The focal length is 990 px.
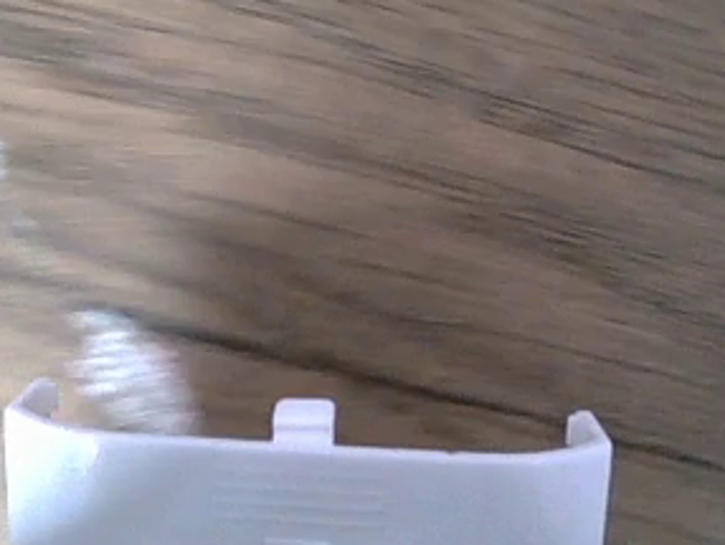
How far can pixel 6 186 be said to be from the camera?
11.2 cm

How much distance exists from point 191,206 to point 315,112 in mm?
18

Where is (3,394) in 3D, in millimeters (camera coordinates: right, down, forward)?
(-43, 14, 116)

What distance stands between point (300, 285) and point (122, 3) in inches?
1.45

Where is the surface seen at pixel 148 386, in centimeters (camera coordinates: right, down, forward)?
(-2.5, 1.3, 11.4)

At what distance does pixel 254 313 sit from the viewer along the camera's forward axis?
112 mm

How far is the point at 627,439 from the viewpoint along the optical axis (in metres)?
0.111

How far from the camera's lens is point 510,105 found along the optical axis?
0.107 meters

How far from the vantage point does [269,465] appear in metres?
0.083

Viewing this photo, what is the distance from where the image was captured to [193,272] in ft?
0.368

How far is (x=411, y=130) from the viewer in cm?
10.8

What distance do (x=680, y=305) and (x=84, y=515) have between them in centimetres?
6.6

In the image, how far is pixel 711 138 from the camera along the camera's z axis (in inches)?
4.18

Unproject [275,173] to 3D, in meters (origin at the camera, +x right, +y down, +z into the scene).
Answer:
(-0.010, -0.011, 0.110)

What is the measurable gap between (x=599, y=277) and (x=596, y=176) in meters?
0.011

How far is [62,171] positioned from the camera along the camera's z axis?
0.366ft

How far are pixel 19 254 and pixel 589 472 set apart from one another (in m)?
0.068
